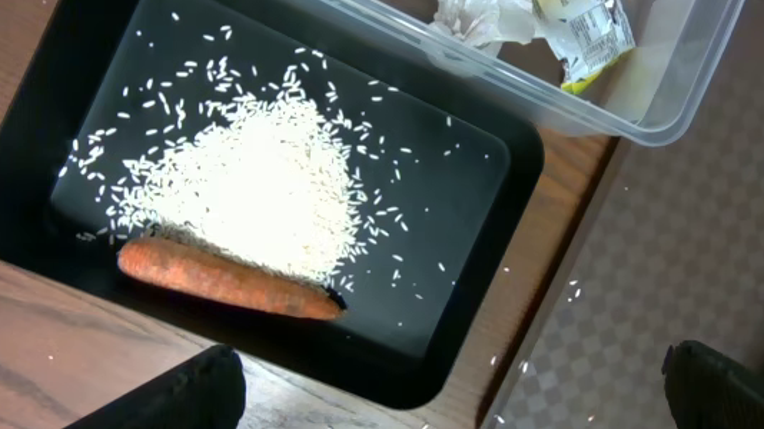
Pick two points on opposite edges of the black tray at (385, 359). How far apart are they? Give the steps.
Real span: about 27.9 cm
Edge pixels: (24, 77), (500, 259)
Apparent span = sqrt((500 - 24)^2 + (259 - 77)^2) = 510 px
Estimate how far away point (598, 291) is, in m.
0.322
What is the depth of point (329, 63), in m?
0.293
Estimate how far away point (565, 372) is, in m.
0.322
